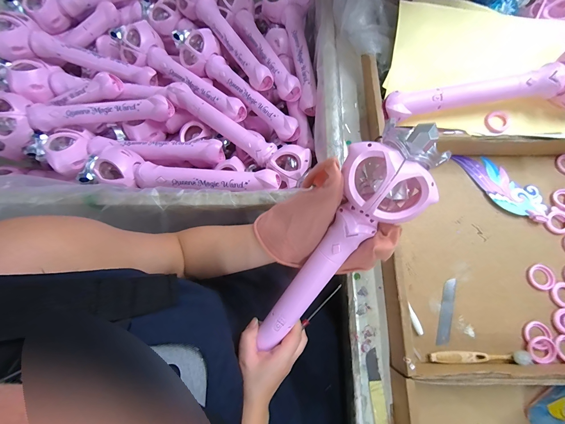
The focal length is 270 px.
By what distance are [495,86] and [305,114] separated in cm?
32.6

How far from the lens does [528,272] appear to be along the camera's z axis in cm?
41.5

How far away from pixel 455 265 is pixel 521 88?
29.5cm

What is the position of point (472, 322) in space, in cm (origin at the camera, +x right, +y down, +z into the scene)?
(28.4, 16.5, 39.7)

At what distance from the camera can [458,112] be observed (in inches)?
18.35

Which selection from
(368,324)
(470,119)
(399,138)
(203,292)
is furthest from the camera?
(470,119)

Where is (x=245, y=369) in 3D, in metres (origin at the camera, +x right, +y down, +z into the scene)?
(-0.047, 0.203, 0.344)

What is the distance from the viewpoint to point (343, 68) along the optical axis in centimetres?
51.8

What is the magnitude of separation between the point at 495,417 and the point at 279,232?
38.9cm

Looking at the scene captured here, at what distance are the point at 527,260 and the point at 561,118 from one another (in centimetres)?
25.1

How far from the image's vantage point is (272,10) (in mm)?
631

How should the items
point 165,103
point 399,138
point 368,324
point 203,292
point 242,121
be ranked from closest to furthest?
point 399,138
point 203,292
point 368,324
point 165,103
point 242,121

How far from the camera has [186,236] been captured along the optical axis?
400mm

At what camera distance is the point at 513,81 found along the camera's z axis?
412 mm

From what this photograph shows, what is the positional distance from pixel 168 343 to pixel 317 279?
0.579ft

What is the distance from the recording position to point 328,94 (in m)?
0.483

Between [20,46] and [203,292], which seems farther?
[20,46]

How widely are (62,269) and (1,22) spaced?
2.240 ft

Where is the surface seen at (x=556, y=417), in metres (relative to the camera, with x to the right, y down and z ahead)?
(0.335, 0.251, 0.325)

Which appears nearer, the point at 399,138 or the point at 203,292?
the point at 399,138

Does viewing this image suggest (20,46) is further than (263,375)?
Yes

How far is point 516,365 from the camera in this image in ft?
1.218

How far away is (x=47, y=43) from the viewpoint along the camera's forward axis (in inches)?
22.36
